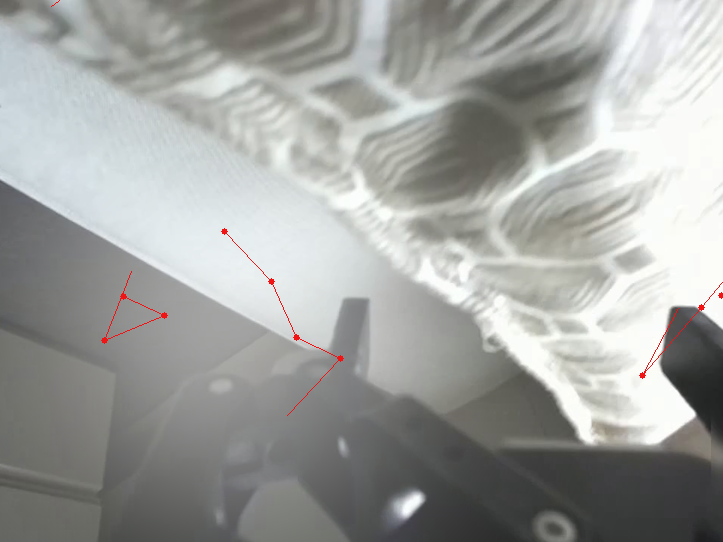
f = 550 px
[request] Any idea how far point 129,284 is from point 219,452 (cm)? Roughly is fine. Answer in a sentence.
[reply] It's about 118 centimeters.
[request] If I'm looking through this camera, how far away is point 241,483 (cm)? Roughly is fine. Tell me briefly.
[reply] Roughly 11 centimeters.
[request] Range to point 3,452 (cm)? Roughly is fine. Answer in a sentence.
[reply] That's 107 centimeters.
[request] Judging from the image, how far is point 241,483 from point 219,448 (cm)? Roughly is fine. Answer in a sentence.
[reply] My estimate is 2 centimeters.
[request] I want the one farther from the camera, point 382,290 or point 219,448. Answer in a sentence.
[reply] That's point 382,290.
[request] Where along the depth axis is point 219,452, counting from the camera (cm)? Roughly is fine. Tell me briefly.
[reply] About 9 centimeters.
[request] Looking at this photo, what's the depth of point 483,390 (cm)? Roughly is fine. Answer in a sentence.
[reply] It's about 73 centimeters away.
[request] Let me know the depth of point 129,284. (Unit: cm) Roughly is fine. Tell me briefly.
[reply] 119 centimeters or so.
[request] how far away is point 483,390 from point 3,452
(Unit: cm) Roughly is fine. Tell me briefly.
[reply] Approximately 90 centimeters.
